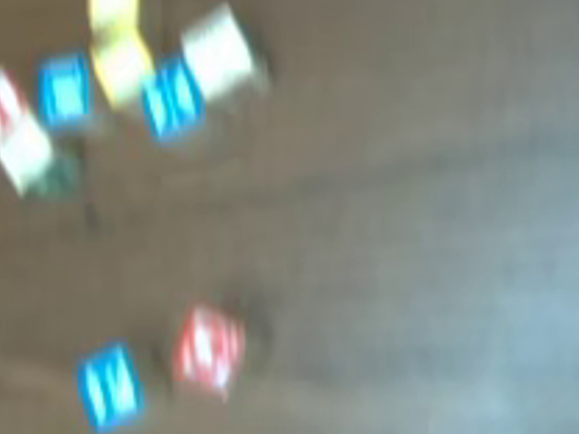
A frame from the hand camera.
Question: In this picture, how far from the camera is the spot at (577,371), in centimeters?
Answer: 39.2 cm

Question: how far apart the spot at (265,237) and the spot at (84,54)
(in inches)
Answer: 6.3 in

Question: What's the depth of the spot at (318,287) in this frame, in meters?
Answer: 0.438 m

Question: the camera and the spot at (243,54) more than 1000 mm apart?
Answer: no

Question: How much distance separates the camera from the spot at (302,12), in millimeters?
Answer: 465 mm

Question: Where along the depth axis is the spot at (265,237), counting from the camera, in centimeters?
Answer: 45.1 cm

